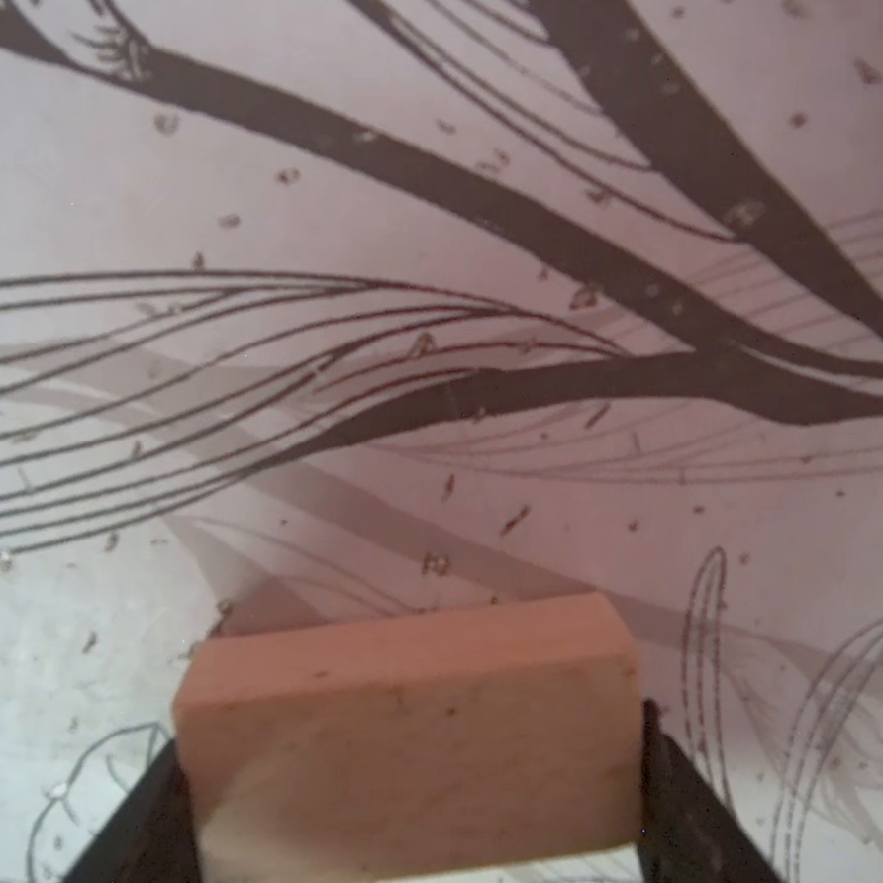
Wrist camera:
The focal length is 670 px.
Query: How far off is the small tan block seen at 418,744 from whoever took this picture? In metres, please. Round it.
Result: About 0.08 m
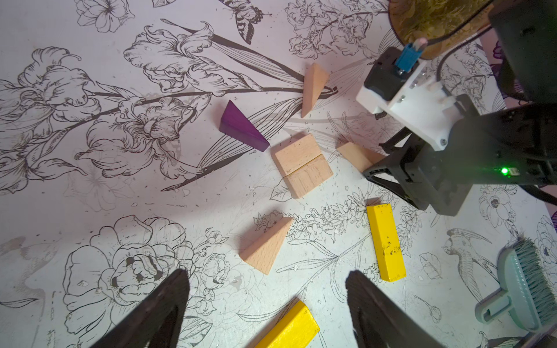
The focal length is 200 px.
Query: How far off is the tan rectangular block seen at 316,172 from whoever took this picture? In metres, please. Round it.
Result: About 0.25 m
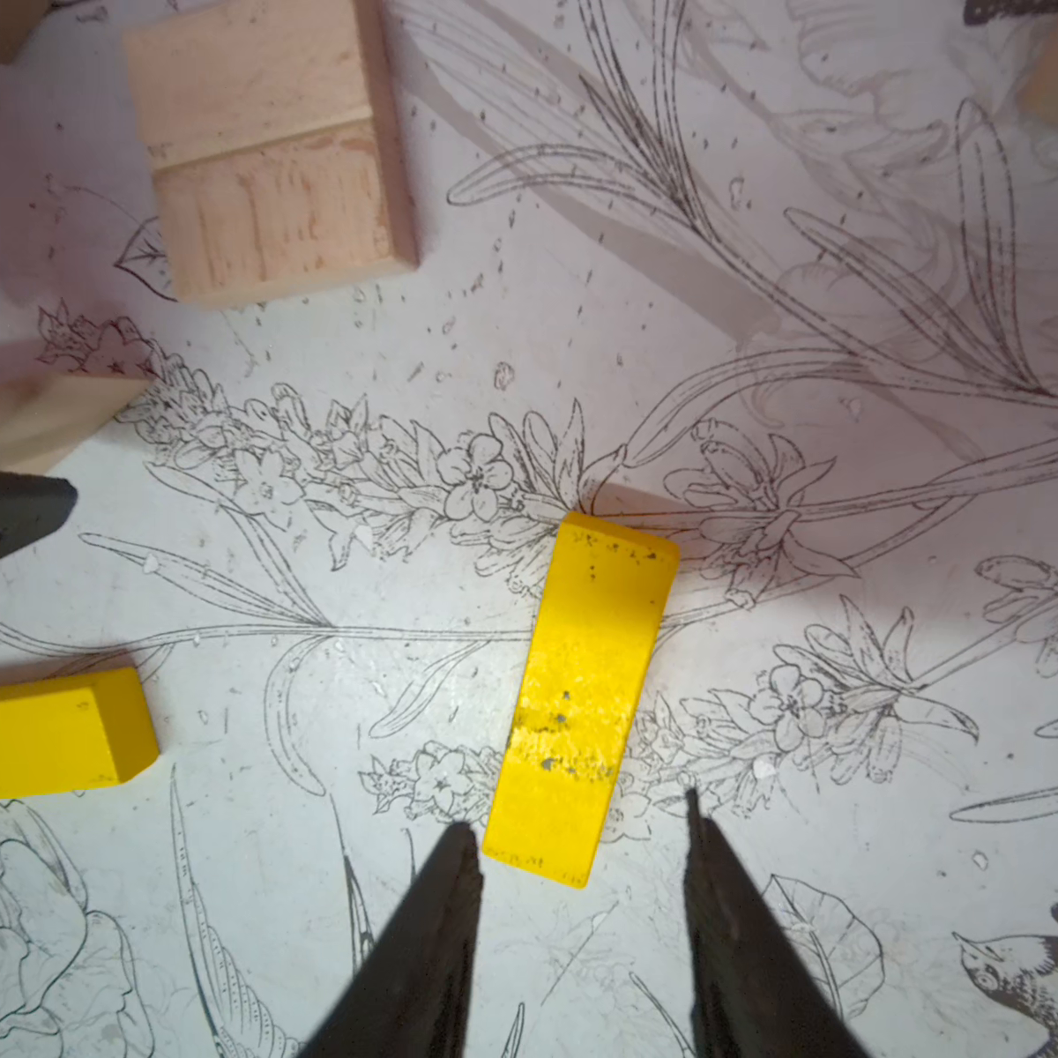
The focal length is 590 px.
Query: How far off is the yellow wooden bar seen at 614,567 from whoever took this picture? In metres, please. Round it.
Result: About 0.14 m
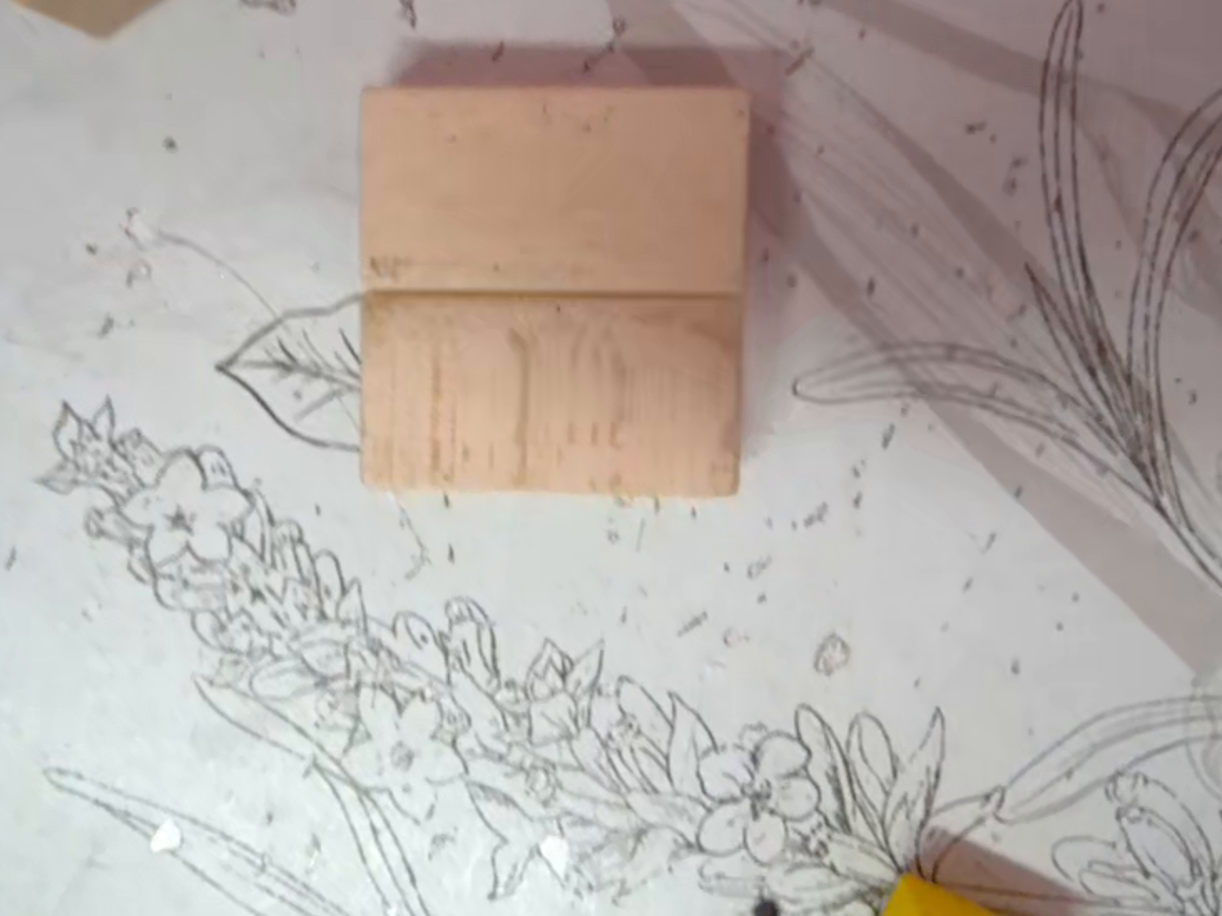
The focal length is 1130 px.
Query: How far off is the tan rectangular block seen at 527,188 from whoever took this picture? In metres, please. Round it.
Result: About 0.17 m
